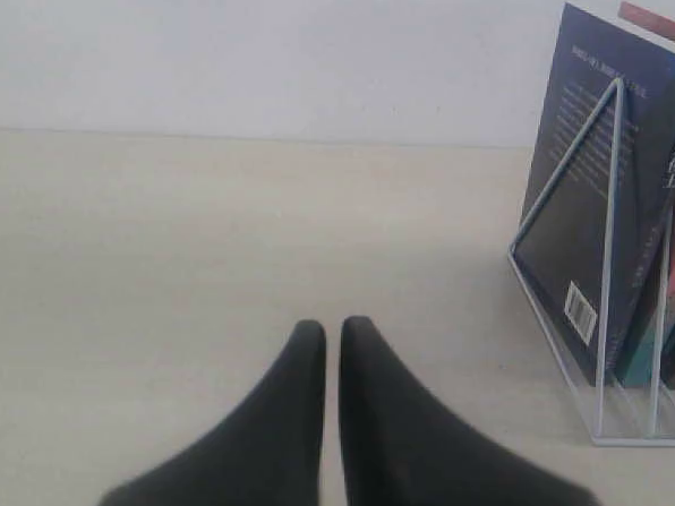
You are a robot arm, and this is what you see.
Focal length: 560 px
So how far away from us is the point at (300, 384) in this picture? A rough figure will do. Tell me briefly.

I'd say 9 cm.

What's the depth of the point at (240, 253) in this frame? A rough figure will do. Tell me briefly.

The point at (240, 253) sits about 47 cm away.

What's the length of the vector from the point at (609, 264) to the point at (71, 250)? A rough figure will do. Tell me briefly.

roughly 40 cm

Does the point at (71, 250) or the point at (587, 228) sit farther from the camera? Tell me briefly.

The point at (71, 250) lies farther out.

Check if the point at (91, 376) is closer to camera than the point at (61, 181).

Yes

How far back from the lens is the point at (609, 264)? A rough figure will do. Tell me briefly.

33 cm.

